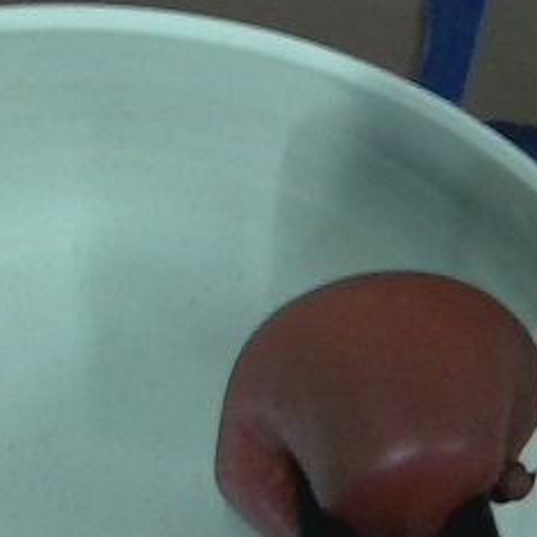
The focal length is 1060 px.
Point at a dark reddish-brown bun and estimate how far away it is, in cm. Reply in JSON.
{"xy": [387, 385], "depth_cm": 13.8}
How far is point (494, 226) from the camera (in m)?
0.157
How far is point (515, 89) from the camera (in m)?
0.168
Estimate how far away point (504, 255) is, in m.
0.162
